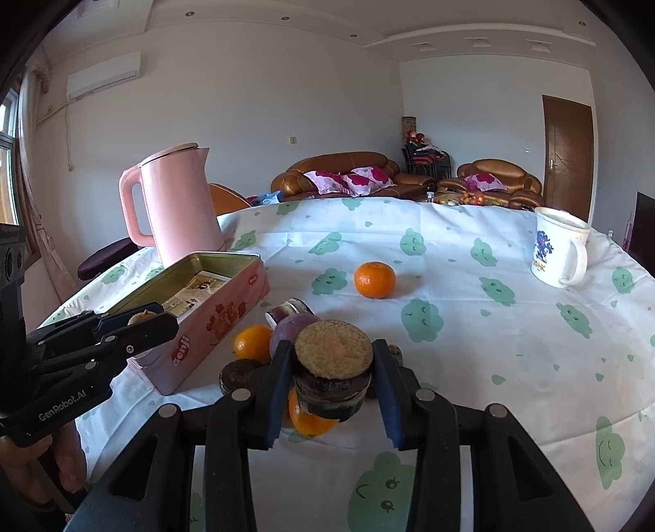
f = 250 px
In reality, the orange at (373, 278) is 4.7cm wide.
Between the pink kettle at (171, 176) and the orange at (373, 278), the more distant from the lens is the pink kettle.
